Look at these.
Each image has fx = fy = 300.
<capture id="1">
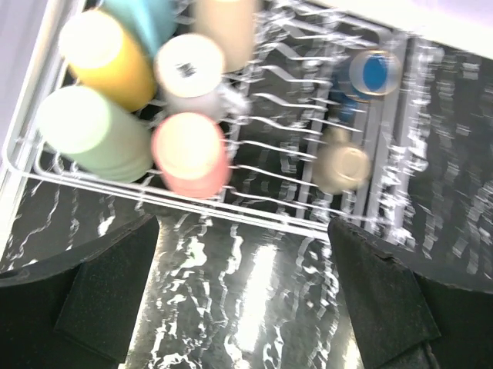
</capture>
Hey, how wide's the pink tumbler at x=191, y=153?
2.5 inches
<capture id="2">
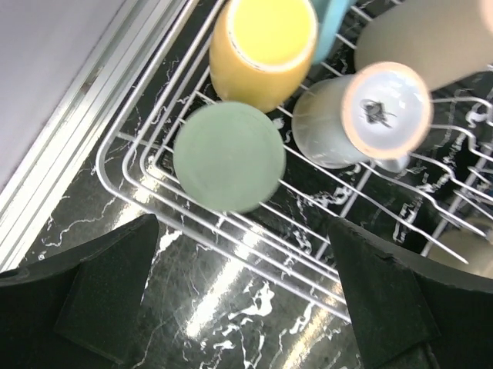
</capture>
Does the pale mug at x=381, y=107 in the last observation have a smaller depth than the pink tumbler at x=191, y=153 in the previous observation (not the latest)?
Yes
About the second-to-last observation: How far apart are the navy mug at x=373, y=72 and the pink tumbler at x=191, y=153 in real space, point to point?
9.3 inches
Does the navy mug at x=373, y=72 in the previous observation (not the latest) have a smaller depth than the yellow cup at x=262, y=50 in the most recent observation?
No
